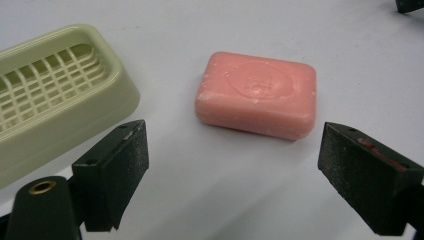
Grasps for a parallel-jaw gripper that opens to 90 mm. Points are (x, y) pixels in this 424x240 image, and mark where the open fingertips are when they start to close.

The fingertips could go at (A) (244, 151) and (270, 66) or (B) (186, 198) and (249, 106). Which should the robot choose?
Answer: A

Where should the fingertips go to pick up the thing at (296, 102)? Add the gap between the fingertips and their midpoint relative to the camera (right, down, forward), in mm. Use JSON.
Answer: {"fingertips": [[190, 106], [316, 140]], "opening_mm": 89, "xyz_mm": [26, 2, 150]}

